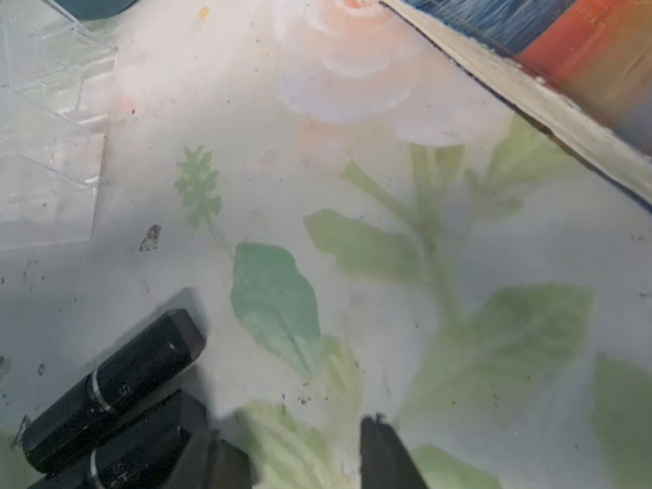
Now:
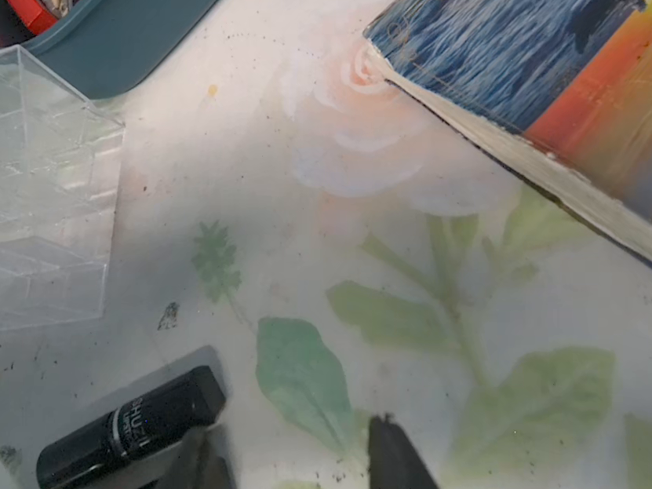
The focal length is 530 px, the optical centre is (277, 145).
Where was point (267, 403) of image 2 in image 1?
[240, 326]
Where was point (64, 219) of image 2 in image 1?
[55, 140]
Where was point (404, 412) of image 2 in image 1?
[372, 340]
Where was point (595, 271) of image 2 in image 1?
[582, 207]
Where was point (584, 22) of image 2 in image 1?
out of view
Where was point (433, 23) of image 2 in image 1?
out of view
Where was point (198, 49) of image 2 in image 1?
out of view
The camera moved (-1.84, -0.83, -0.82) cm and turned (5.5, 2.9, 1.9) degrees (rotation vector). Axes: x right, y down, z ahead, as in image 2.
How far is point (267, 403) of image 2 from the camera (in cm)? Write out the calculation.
Same point in image 1: (240, 326)
Lens distortion: small, but non-square pixels can throw off triangulation
Depth ≈ 20.4 cm
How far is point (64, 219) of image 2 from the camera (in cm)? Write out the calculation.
Same point in image 1: (55, 140)
Lens distortion: small
Without the rotation = (55, 140) rotated by (-5.5, -2.9, -1.9) degrees = (22, 200)
Shift in x = 22 - 64 = -42 px
Pixels from centre = 22 - 277 = -255 px
Depth = (focal length · move right - pixels from centre · move ahead) / shift = (530 · (-1.84) - (-255) · (-0.82)) / (-42) = (-975.2 - 209.1) / (-42) = -1184.3 / (-42) = 28.2 cm
